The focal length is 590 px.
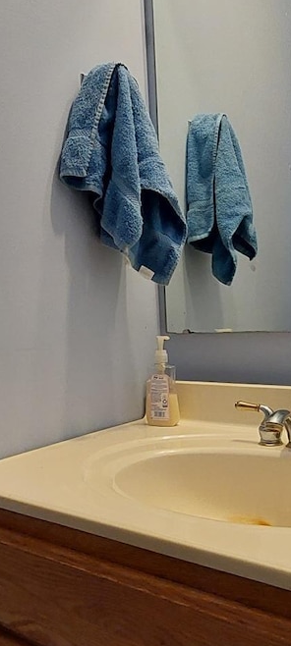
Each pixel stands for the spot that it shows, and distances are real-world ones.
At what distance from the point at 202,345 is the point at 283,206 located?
0.32m

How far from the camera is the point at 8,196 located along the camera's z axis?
98cm

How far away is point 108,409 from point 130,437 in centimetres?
11

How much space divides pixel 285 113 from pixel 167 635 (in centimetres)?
95

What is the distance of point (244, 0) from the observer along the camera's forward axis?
124cm

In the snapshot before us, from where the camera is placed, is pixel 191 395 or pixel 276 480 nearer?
pixel 276 480

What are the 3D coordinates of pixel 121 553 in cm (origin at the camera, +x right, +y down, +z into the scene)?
(-3, 26, 64)

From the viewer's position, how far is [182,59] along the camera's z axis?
1.31 meters

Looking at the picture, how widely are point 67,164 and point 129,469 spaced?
1.76 feet

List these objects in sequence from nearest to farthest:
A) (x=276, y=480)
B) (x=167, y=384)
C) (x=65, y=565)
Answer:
(x=65, y=565) < (x=276, y=480) < (x=167, y=384)

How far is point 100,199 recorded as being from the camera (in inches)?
43.8

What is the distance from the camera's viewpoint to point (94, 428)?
114cm

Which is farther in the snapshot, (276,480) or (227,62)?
(227,62)

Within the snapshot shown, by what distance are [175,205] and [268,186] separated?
0.20 meters

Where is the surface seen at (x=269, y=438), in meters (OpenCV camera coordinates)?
(0.21, 0.20, 1.01)

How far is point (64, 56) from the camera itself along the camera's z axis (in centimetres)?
110

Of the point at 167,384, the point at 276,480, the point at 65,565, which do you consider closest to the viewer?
the point at 65,565

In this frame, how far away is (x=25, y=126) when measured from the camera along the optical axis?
39.7 inches

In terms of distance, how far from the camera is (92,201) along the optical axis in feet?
3.70

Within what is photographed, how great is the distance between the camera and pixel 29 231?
1015 millimetres

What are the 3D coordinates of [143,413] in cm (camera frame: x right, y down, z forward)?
(-1, 20, 127)

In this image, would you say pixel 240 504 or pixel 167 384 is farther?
pixel 167 384

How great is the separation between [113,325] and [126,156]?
1.06 ft
